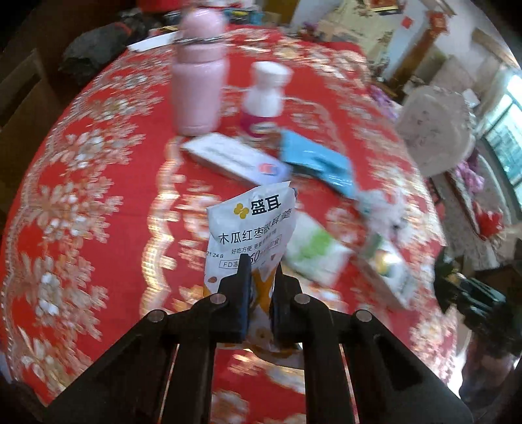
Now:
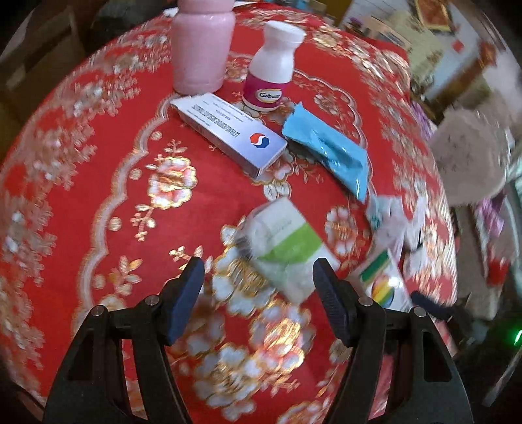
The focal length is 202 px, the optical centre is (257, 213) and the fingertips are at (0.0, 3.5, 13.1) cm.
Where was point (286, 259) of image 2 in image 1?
[313, 256]
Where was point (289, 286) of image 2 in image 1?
[319, 274]
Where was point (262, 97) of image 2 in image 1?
[257, 129]
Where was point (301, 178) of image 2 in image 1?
[304, 192]
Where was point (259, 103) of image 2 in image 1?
[255, 134]
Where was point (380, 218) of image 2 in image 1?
[369, 208]
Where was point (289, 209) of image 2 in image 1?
[306, 220]
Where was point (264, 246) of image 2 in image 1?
[296, 251]
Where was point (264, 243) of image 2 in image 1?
[296, 248]
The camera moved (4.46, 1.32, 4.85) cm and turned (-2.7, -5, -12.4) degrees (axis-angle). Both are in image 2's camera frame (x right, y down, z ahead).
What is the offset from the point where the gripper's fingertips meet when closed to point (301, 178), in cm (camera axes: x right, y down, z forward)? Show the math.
Match in image 1: (304, 192)
Lens distortion: small
With the camera's turn undone = (304, 192) rotated by (2.7, 5, 12.4) degrees = (328, 195)
Disparity in x = 328 - 301 = 27 px
Pixels from centre = 328 - 257 = 71 px
Depth = (focal length * move right - pixels from centre * move ahead) / disparity = (202 * 4.46 - 71 * 4.85) / 27 = (900.92 - 344.35) / 27 = 556.57 / 27 = 20.6 cm
Right of the camera ≈ 4.6 cm
Down from the camera ≈ -3.7 cm
From the fingertips = (right, down, depth) - fingertips = (4.6, -3.7, 20.6) - (0.0, 3.5, 13.1) = (4.6, -7.2, 7.5) cm
Would closing now pinch that exact spot? no
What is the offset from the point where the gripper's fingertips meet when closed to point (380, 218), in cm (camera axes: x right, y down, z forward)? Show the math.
Match in image 1: (369, 208)
Lens distortion: too large to triangulate
Depth ≈ 18.7 cm
Right of the camera ≈ 13.1 cm
Down from the camera ≈ 0.5 cm
From the fingertips = (right, down, depth) - fingertips = (13.1, 0.5, 18.7) - (0.0, 3.5, 13.1) = (13.1, -3.0, 5.6) cm
Would closing now pinch that exact spot? no
